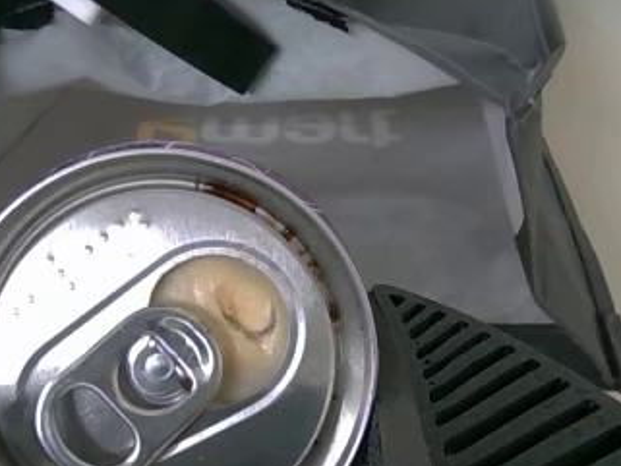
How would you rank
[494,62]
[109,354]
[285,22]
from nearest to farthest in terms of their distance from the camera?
[109,354] → [494,62] → [285,22]

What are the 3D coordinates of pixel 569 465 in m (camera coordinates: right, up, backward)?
(0.027, -0.024, -0.081)

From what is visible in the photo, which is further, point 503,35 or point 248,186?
point 503,35

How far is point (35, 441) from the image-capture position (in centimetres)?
9.0

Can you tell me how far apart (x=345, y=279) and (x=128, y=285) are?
1.07 inches

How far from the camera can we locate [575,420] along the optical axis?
8.8 centimetres

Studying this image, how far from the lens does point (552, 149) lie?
49.4cm

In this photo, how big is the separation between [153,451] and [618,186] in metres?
0.436

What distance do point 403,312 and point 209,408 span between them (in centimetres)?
3.2

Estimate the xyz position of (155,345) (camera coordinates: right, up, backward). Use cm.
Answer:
(-1.9, -1.4, -9.0)

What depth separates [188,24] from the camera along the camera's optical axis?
26.6 centimetres

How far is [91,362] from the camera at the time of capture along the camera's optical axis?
0.089m

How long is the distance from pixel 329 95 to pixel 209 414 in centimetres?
23.3

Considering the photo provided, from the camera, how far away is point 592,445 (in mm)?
83

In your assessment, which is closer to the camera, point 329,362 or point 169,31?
point 329,362

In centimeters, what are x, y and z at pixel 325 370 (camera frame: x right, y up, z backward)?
(0.2, -1.7, -9.4)

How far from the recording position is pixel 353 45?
0.302 m

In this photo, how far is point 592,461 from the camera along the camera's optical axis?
0.083m

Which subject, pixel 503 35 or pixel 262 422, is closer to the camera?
pixel 262 422

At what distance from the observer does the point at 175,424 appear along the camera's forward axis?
0.090 metres

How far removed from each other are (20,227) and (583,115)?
471 millimetres

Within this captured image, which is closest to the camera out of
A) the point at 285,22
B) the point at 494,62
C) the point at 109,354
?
the point at 109,354
